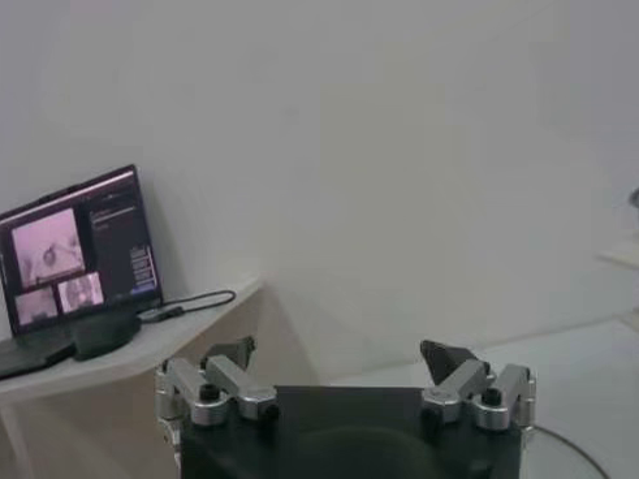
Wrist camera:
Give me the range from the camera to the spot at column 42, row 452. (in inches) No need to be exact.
37

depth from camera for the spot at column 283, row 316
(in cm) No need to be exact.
75

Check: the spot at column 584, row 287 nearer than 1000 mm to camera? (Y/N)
Y

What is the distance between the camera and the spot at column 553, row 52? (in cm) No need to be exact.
60

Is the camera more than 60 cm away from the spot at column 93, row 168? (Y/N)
Y

